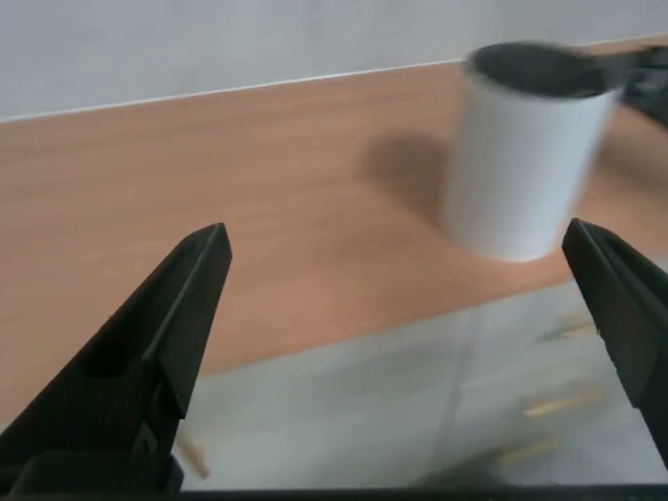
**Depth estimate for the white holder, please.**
16.2 inches

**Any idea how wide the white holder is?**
5.2 inches

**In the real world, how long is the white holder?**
8.9 inches

